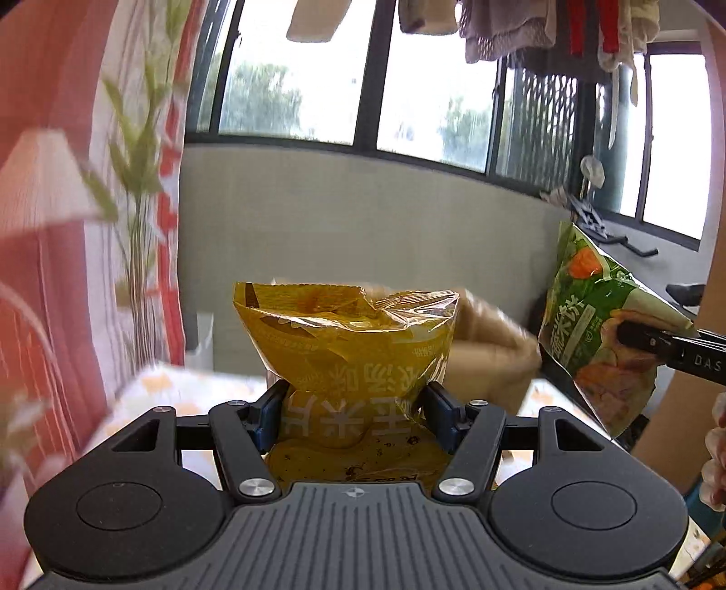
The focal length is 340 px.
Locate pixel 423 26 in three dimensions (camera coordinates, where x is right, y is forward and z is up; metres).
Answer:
(0.188, 0.696, 0.790)

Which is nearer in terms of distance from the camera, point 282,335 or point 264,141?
point 282,335

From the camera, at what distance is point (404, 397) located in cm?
12.1

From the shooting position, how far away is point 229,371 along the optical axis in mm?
1603

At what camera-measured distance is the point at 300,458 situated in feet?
0.380

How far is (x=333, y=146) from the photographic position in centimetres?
147.7

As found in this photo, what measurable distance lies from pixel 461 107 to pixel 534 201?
666 millimetres

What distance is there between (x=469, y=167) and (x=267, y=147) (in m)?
1.076

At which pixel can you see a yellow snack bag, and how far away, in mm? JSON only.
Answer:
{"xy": [349, 345], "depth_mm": 117}

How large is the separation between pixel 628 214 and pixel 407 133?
1.400 metres

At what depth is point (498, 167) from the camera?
1.718 metres

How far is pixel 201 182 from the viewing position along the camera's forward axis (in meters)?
1.275

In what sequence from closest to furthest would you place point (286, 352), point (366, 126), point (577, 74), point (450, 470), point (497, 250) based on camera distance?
1. point (450, 470)
2. point (286, 352)
3. point (577, 74)
4. point (366, 126)
5. point (497, 250)

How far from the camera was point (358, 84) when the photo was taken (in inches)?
55.42

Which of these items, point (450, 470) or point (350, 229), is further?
point (350, 229)

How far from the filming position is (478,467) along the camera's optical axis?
65 mm

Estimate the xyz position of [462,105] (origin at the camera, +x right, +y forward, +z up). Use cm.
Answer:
(57.7, 154.8, 109.7)

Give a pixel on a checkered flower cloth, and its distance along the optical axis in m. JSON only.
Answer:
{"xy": [181, 385], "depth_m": 0.540}

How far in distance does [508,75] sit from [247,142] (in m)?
1.555
